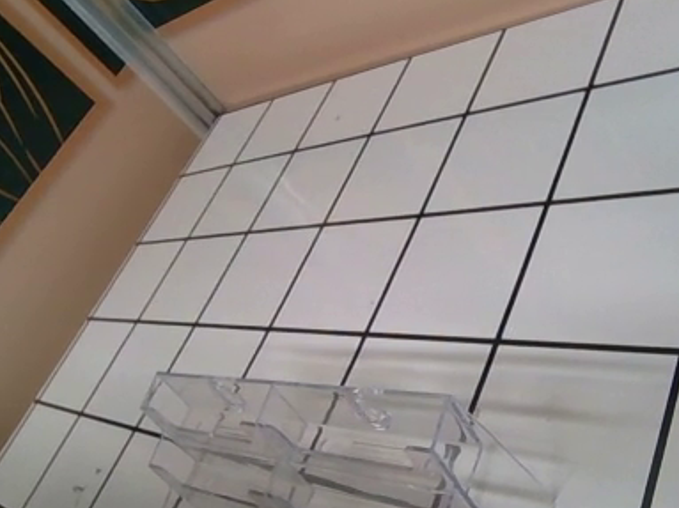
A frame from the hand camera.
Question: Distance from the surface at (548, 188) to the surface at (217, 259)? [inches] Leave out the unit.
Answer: 12.7

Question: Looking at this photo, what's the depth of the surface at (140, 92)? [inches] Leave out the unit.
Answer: 34.7

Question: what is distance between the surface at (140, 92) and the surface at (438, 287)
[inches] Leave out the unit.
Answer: 22.8

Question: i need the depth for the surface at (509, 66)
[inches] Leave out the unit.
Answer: 21.7

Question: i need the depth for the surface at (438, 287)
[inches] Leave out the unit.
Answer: 17.4

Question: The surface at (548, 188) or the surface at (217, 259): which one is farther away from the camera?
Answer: surface at (217, 259)

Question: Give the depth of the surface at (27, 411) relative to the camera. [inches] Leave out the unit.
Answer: 27.5

